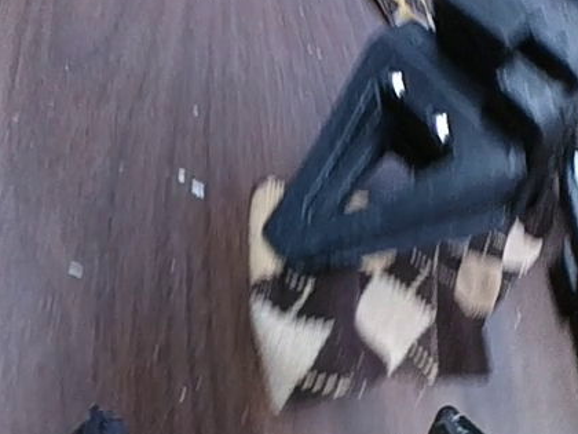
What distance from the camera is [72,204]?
0.130 m

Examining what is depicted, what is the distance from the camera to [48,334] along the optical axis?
0.113m

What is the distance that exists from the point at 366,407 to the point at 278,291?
0.056 metres

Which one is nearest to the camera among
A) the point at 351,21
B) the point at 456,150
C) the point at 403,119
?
the point at 456,150

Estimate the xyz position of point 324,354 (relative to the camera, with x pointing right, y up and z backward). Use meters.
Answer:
(0.013, -0.049, -0.160)

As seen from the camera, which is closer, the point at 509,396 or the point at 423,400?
the point at 423,400

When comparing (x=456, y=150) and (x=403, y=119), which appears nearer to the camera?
(x=456, y=150)

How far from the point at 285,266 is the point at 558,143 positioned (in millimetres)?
99

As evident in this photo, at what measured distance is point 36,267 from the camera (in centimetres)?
11.7

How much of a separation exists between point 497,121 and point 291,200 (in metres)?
0.068

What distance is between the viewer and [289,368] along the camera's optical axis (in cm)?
15.1

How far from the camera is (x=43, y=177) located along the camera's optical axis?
127mm

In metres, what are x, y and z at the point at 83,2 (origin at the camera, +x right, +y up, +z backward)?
(-0.080, 0.083, -0.156)

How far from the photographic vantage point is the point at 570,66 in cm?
10.0

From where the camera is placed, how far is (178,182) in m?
0.154

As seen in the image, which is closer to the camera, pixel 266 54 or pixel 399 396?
pixel 399 396

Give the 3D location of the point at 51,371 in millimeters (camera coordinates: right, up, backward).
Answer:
(-63, -42, -110)

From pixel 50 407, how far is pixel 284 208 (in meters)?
0.092

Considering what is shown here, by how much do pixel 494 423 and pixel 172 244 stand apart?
17.8cm

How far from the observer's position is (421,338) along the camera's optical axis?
19.4 centimetres

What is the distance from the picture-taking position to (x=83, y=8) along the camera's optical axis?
0.510ft

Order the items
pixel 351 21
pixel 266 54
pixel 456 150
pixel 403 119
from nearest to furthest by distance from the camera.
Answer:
pixel 456 150, pixel 403 119, pixel 266 54, pixel 351 21
